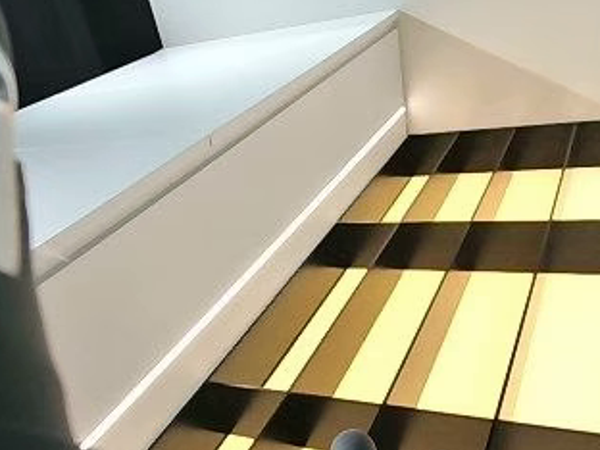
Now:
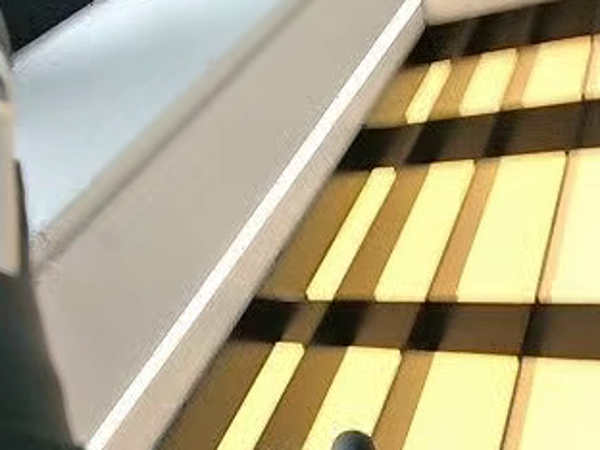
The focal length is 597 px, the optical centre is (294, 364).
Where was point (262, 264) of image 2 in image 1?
[222, 345]
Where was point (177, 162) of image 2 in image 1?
[141, 237]
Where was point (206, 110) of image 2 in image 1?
[179, 190]
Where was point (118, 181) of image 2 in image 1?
[71, 250]
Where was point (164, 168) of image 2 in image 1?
[125, 241]
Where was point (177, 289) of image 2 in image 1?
[123, 367]
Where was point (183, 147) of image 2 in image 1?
[149, 223]
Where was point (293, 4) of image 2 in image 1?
[280, 103]
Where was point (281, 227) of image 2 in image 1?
[246, 312]
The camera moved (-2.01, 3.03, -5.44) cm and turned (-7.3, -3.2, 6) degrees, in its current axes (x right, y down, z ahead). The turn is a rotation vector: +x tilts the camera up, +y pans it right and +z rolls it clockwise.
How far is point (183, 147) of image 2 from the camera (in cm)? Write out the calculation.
Same point in image 1: (149, 223)
Lens distortion: small
With the camera's turn undone = (149, 223) rotated by (7.3, 3.2, -6) degrees = (161, 157)
Parallax in x = 161 - 183 = -22 px
Pixels from centre = 161 - 294 = -133 px
Depth = (focal length · move right - pixels from centre · move ahead) / parallax = (597 · (-2.01) - (-133) · (-5.44)) / (-22) = (-1199.97 - 723.52) / (-22) = -1923.49 / (-22) = 87.4 cm
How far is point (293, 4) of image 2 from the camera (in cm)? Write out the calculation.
Same point in image 1: (280, 103)
Lens distortion: too large to triangulate
Depth by eye ≈ 108.9 cm
